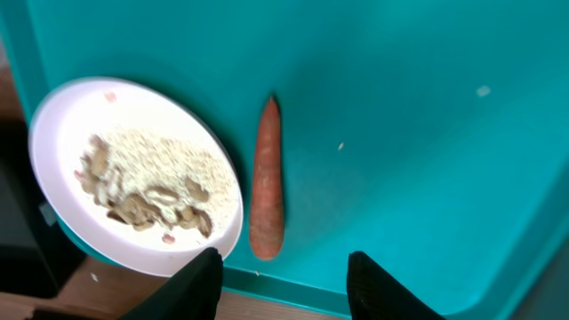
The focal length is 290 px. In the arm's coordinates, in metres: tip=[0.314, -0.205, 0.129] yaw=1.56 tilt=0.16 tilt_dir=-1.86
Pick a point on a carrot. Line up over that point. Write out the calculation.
Carrot: pixel (265, 214)
Where the gripper would land: (310, 138)
Offset right in the image ≈ -0.029 m
Offset up in the image ≈ -0.055 m
Image right, in the arm's axes = (cos(yaw), sin(yaw)) = (cos(1.56), sin(1.56)) = (0.011, 1.000)
Image up, in the arm's axes = (-sin(yaw), cos(yaw)) = (-1.000, 0.011)
Move = offset right · image right + offset up · image up = -0.029 · (0.011, 1.000) + (-0.055) · (-1.000, 0.011) = (0.055, -0.030) m
Goal = tip + move = (0.314, -0.205) + (0.055, -0.030) = (0.369, -0.235) m
Length of the move = √(0.055² + (-0.030)²) = 0.063 m
Lined up before the move (within 0.02 m)? 0.063 ≥ 0.02, so no
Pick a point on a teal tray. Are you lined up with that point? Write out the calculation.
Teal tray: pixel (425, 81)
Where the gripper would land: (310, 138)
Offset right in the image ≈ 0.071 m
Offset up in the image ≈ 0.043 m
Image right, in the arm's axes = (cos(yaw), sin(yaw)) = (cos(1.56), sin(1.56)) = (0.011, 1.000)
Image up, in the arm's axes = (-sin(yaw), cos(yaw)) = (-1.000, 0.011)
Move = offset right · image right + offset up · image up = 0.071 · (0.011, 1.000) + 0.043 · (-1.000, 0.011) = (-0.042, 0.071) m
Goal = tip + move = (0.314, -0.205) + (-0.042, 0.071) = (0.272, -0.134) m
Length of the move = √((-0.042)² + 0.071²) = 0.082 m
Lined up (within 0.02 m)? 0.082 ≥ 0.02, so no
